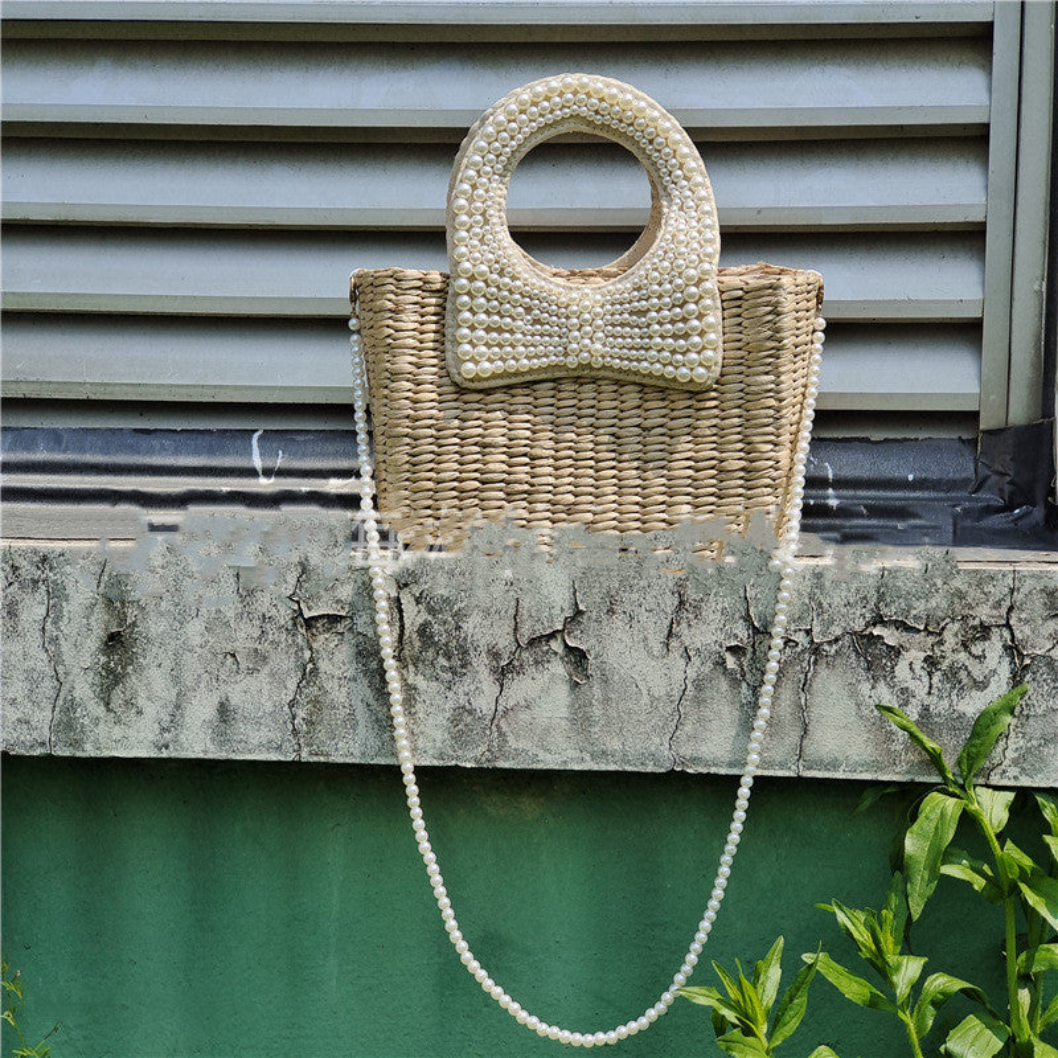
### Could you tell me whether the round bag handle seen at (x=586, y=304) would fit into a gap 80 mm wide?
no

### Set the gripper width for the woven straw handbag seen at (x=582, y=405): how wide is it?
259 mm

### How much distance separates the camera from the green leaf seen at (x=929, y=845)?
831 mm

